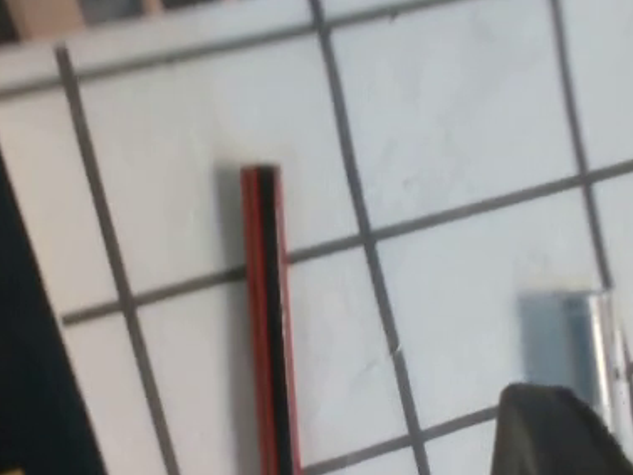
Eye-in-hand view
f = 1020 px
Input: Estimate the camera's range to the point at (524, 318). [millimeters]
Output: Close to 219 mm.
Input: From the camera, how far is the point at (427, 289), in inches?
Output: Somewhere near 8.4 in.
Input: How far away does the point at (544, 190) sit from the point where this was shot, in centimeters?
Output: 22.2 cm from the camera.
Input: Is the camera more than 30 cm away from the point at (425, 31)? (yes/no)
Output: No
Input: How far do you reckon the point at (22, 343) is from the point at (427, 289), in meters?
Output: Best guess: 0.090 m.
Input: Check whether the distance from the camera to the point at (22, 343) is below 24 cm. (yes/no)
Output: Yes
